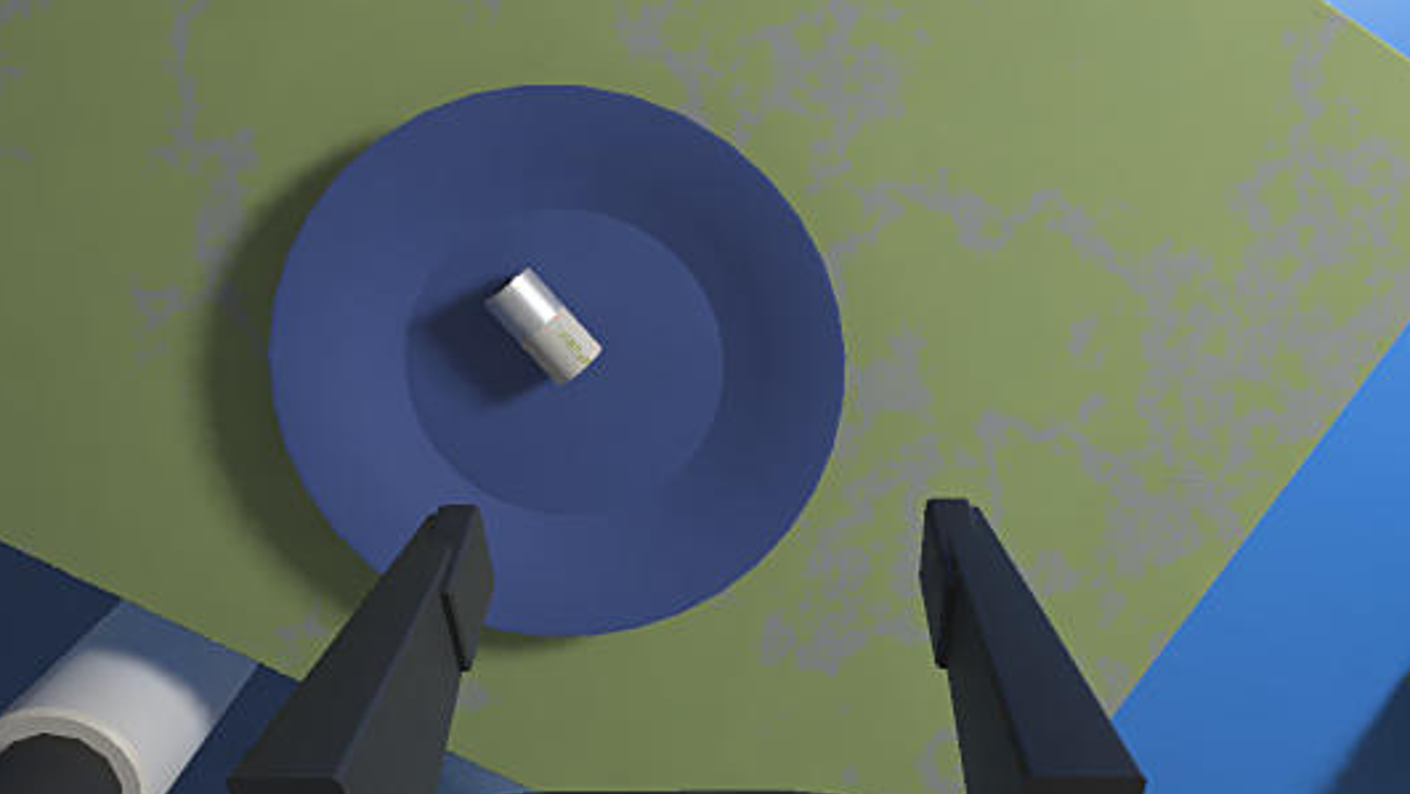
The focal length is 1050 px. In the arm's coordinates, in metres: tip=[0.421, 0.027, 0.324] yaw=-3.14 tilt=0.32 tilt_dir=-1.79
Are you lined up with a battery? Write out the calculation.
Battery: pixel (543, 325)
Going straight down, the gripper lands at: (685, 243)
Error right in the picture ≈ -0.064 m
Error up in the picture ≈ -0.030 m
Picture right, in the arm's axes = (cos(yaw), sin(yaw)) = (cos(-3.14), sin(-3.14)) = (-1.000, -0.002)
Picture up, in the arm's axes = (-sin(yaw), cos(yaw)) = (0.002, -1.000)
Move = error right × picture right + error up × picture up = -0.064 × (-1.000, -0.002) + (-0.030) × (0.002, -1.000) = (0.064, 0.030) m
Target = tip + move = (0.421, 0.027) + (0.064, 0.030) = (0.485, 0.057) m
Distance to move = √(0.064² + 0.030²) = 0.071 m
Lined up (within 0.02 m)? 0.071 ≥ 0.02, so no
